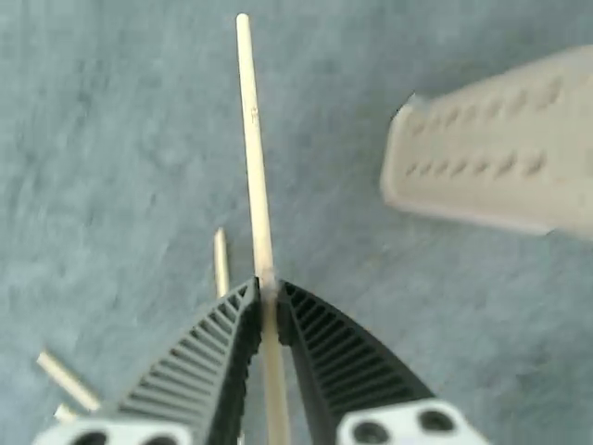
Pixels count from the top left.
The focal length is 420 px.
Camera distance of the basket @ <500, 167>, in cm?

17.7 cm

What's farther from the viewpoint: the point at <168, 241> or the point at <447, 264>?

The point at <447, 264>

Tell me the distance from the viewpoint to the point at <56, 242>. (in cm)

24.0 cm

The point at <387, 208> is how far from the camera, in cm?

28.2 cm

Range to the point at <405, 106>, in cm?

27.6 cm

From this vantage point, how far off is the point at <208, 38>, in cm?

24.8 cm

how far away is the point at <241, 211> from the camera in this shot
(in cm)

26.0 cm

